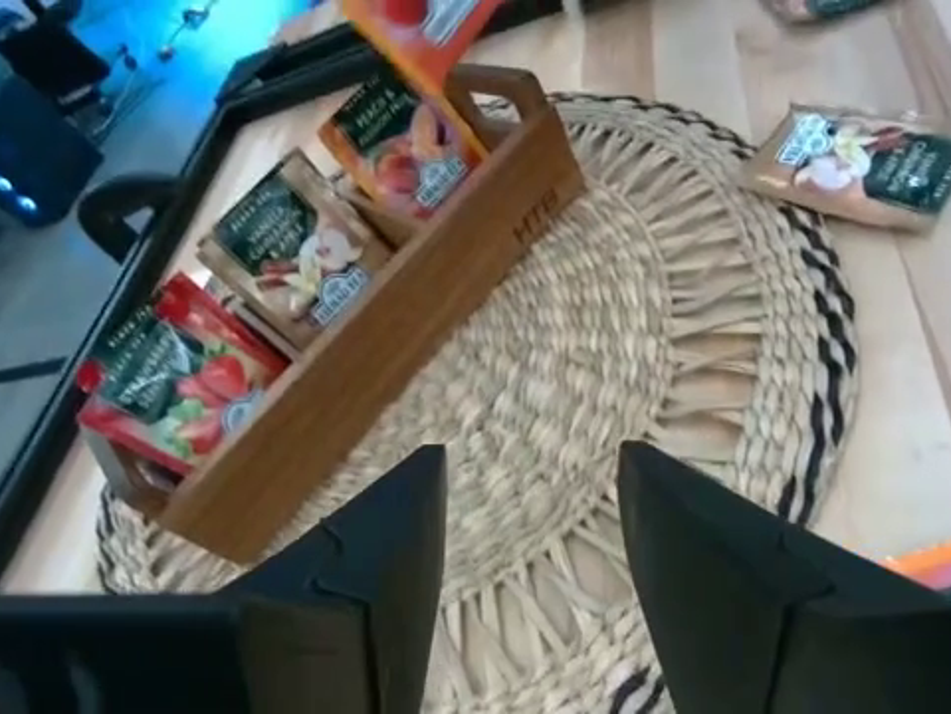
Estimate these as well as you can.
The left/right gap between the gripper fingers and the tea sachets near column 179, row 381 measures 13.9cm to the left.
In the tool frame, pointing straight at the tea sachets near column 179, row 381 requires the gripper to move down.
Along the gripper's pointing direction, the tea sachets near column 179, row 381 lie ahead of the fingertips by 16.0cm.
